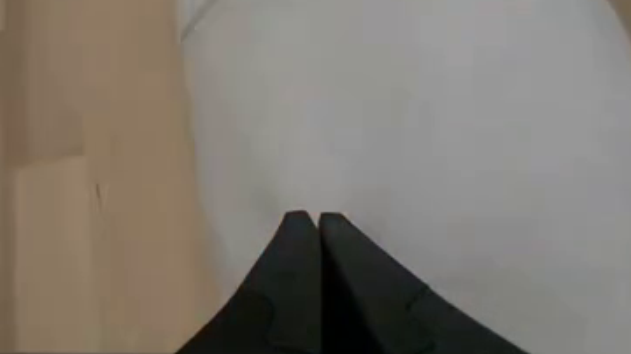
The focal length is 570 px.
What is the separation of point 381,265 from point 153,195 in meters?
0.198

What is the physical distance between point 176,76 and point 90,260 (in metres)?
0.096

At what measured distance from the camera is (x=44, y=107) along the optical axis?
27.9cm

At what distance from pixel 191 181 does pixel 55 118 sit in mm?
83

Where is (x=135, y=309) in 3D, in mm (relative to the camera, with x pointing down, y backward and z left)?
(59, -254, 81)

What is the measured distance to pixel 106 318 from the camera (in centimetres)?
25.5

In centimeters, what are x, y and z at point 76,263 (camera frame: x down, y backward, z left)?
(4.1, -26.2, 11.3)

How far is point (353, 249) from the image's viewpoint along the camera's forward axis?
0.293ft

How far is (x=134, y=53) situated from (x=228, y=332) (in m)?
0.241

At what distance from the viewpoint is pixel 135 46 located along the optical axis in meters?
0.277

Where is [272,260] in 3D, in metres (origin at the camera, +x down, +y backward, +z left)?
(0.012, -0.084, 0.006)

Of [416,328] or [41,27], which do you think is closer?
[416,328]

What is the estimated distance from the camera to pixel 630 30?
243mm

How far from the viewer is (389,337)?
0.212 feet

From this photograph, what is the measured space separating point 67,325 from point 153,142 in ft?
0.305

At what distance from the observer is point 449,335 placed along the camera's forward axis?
65 millimetres

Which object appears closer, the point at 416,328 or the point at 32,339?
the point at 416,328

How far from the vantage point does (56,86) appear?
0.280 m

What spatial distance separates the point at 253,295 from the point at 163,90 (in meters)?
0.216

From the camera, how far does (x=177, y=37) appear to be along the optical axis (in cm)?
27.4
